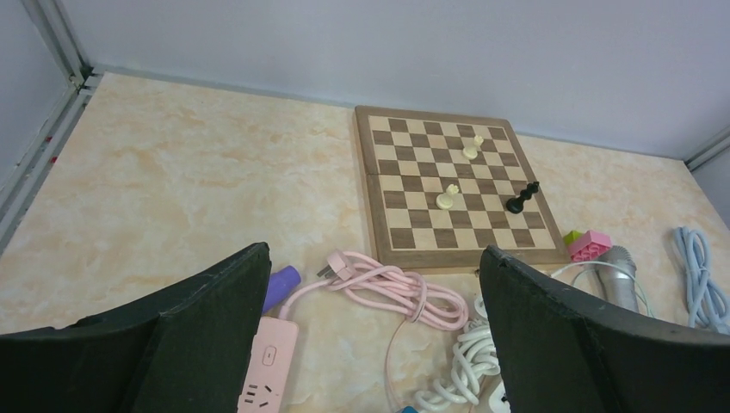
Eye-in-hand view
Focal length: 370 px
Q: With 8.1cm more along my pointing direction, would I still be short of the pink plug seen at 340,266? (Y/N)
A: Y
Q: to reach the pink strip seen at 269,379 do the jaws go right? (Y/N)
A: N
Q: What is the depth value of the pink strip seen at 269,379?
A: roughly 35.6cm
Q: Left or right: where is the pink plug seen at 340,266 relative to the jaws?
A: left
